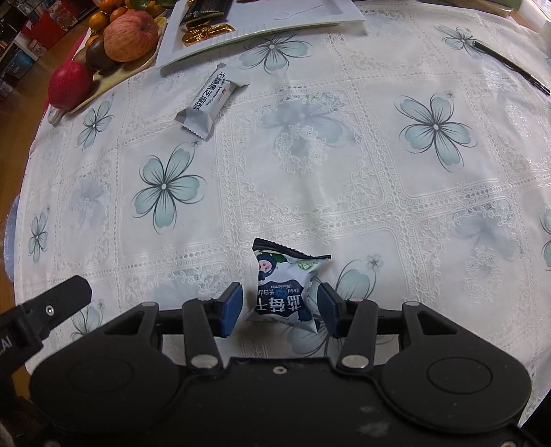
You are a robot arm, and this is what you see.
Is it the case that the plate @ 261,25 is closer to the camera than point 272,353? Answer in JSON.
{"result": false}
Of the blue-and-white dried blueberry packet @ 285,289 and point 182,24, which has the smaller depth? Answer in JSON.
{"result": "blue-and-white dried blueberry packet @ 285,289"}
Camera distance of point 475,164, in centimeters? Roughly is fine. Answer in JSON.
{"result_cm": 18}
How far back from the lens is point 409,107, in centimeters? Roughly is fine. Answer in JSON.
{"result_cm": 20}
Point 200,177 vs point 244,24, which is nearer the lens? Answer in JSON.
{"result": "point 200,177"}
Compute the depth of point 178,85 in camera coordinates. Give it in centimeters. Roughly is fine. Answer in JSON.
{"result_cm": 24}
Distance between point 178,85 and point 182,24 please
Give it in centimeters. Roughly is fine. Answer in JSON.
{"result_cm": 12}
